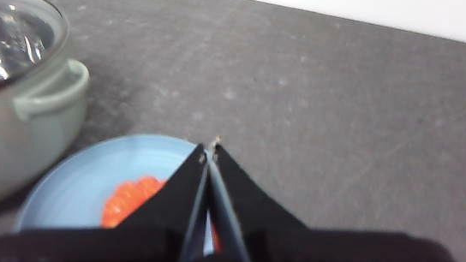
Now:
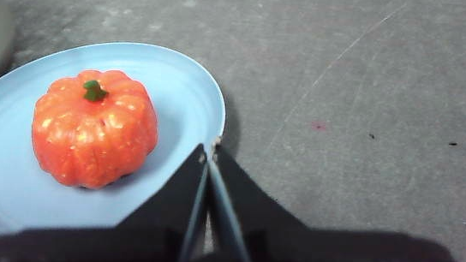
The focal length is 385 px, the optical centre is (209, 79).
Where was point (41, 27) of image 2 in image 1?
[103, 97]
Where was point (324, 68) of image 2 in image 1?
[336, 191]
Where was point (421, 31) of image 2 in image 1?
[425, 169]
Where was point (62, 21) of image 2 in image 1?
[120, 94]
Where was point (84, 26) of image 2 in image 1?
[138, 102]
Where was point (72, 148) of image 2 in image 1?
hidden
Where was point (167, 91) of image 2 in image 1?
hidden
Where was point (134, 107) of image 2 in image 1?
hidden
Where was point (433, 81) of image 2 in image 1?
[425, 226]
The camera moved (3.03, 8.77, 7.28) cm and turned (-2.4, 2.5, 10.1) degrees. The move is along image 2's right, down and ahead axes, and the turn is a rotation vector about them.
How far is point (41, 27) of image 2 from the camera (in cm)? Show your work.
Match in image 1: (103, 97)
Lens distortion: small
With the camera's turn undone = (103, 97) rotated by (2.4, -2.5, -10.1) degrees = (88, 101)
Parallax in y = 101 − 27 = 74 px
Pixels from centre = 101 − 79 = 22 px
Depth = (focal length × move down − pixels from centre × move ahead) ÷ parallax = (385 × 8.77 − 22 × 7.28) ÷ 74 = (3376.45 − 160.16) ÷ 74 = 3216.29 ÷ 74 = 43.5 cm
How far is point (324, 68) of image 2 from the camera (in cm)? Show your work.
Match in image 1: (336, 191)
Lens distortion: small
With the camera's turn undone = (336, 191) rotated by (2.4, -2.5, -10.1) degrees = (332, 150)
Parallax in y = 150 − 68 = 82 px
Pixels from centre = 150 − 79 = 71 px
Depth = (focal length × move down − pixels from centre × move ahead) ÷ parallax = (385 × 8.77 − 71 × 7.28) ÷ 82 = (3376.45 − 516.88) ÷ 82 = 2859.57 ÷ 82 = 34.9 cm
